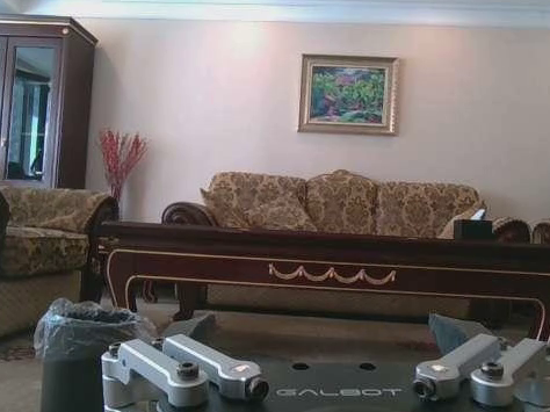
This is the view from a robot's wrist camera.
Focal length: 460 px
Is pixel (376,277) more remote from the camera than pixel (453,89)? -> no
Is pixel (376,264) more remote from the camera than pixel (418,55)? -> no
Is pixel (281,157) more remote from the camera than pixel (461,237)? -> yes
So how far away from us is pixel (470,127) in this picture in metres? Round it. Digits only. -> 3.6
